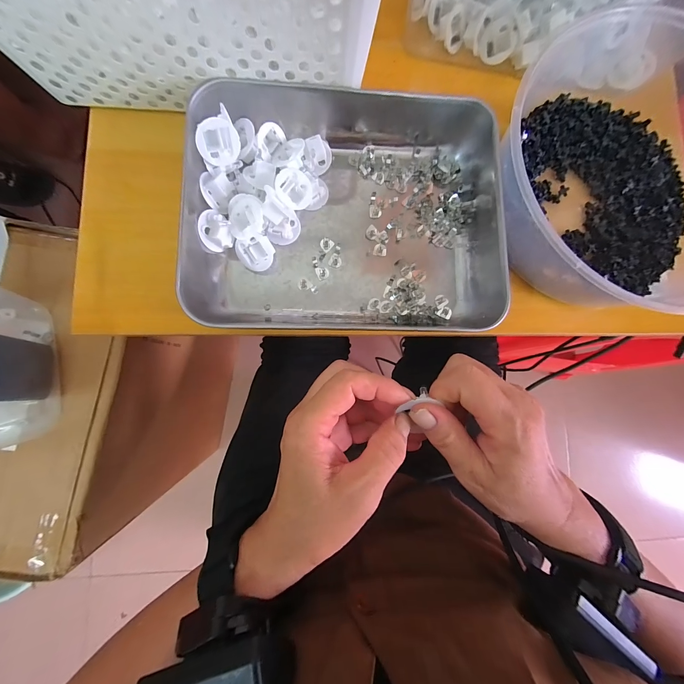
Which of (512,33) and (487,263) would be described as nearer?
(487,263)

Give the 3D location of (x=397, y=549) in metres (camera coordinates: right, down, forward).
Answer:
(0.042, 0.155, 0.216)

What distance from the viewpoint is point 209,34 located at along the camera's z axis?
0.197 metres

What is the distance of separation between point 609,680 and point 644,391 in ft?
3.748

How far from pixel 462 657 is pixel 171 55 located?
1.334 ft

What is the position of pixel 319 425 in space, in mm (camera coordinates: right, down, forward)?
(-12, 47, 161)

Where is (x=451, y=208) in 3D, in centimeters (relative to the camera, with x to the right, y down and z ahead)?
(10.3, -12.5, 27.3)

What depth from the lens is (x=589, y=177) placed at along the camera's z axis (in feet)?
0.951

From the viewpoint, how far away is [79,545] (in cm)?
28.7

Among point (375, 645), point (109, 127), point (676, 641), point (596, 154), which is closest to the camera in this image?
point (375, 645)

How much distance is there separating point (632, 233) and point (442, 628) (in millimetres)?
370

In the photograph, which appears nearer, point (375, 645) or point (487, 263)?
point (375, 645)

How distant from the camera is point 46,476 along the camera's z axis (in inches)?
10.99

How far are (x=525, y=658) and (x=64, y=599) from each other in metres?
0.960

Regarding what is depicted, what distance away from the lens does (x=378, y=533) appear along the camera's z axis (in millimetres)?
228

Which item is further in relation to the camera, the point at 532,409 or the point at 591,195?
the point at 591,195

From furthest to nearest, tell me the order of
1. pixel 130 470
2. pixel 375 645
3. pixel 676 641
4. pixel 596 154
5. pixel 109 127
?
pixel 130 470
pixel 596 154
pixel 109 127
pixel 676 641
pixel 375 645

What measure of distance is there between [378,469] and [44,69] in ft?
1.238

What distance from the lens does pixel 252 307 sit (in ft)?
0.840

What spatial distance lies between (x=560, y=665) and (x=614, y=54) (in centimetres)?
49.8

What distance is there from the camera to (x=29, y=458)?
0.281 metres

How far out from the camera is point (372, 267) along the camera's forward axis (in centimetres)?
26.6

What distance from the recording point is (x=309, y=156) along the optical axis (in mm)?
261
